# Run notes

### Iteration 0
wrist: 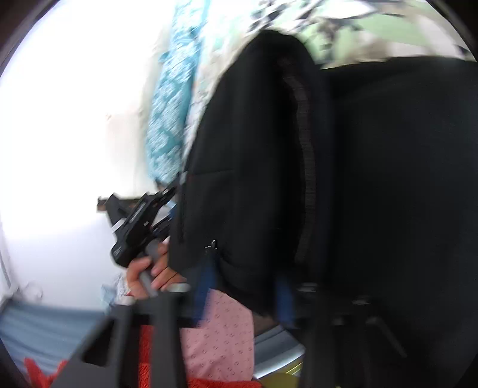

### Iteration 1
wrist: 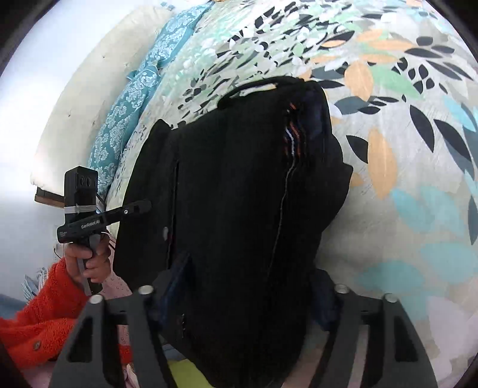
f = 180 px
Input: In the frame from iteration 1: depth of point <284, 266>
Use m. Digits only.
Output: 0.09
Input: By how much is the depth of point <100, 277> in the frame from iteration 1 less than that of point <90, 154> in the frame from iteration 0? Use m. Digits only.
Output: 0.48
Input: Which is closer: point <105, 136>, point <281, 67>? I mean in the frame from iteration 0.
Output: point <281, 67>
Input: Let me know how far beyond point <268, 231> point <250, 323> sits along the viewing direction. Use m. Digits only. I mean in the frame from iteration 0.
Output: 0.20
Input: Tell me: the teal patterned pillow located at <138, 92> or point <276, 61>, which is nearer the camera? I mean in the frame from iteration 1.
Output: point <276, 61>
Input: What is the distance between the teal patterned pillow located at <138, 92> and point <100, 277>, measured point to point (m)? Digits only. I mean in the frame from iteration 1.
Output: 0.80
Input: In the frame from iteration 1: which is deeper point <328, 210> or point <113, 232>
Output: point <113, 232>
